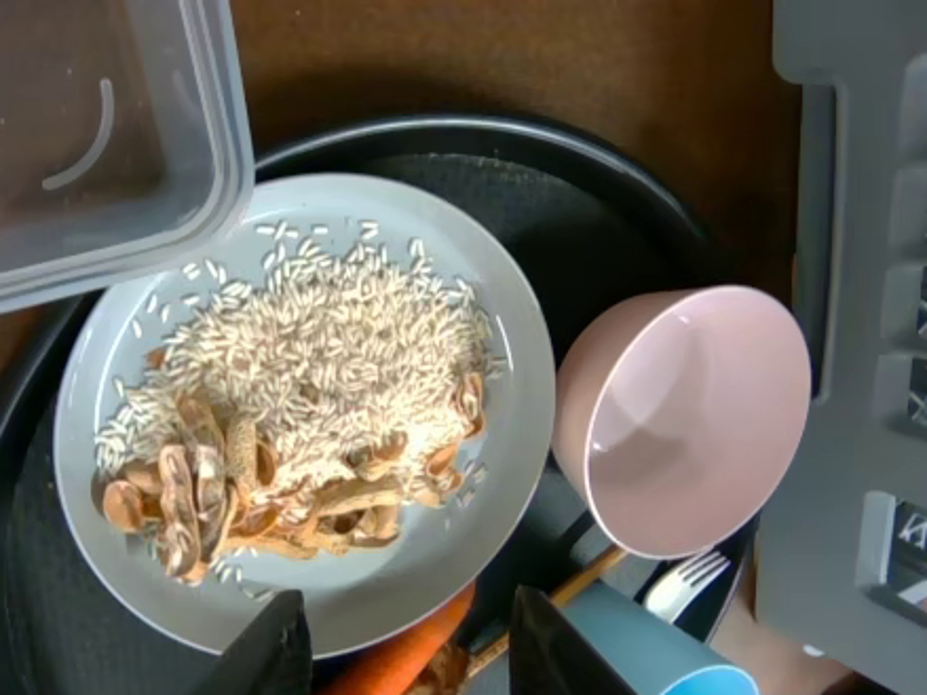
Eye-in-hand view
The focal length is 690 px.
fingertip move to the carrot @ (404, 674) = left: 4 mm, then down: 169 mm, then forward: 137 mm
